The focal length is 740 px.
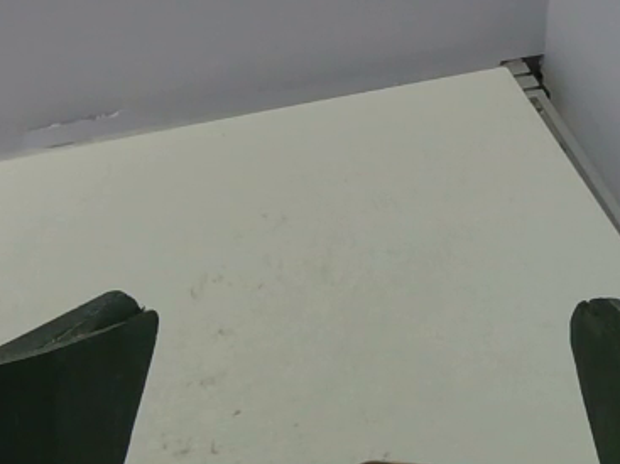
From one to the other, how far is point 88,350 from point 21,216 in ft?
2.008

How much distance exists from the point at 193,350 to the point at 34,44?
37.2cm

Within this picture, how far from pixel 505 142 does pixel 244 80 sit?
285mm

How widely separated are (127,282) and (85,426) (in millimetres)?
497

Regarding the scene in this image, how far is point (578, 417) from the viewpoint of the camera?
452 millimetres

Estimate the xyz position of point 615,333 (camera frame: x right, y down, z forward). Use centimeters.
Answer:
(5.3, 1.8, 12.3)

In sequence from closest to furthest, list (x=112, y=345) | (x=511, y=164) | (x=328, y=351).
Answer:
(x=112, y=345) → (x=328, y=351) → (x=511, y=164)

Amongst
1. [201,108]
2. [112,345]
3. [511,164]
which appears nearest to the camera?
[112,345]

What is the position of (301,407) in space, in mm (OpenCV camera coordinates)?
(-4, 116, 492)

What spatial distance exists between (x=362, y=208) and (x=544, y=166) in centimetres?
16.7

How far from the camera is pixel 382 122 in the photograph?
717mm

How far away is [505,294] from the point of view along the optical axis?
53.4 centimetres

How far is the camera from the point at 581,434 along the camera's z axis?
1.452ft

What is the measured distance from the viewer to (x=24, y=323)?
589mm

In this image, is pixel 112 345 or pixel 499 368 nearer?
pixel 112 345

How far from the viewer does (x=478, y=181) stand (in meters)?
0.631

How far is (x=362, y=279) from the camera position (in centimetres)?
56.8

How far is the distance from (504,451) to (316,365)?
5.54 inches

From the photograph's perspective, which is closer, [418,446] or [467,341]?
[418,446]

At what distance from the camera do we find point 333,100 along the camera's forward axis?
0.761 meters

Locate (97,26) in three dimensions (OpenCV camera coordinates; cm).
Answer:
(-20.3, -19.9, 72.1)

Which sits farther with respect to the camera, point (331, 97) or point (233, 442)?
point (331, 97)

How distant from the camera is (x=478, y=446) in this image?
0.450 metres
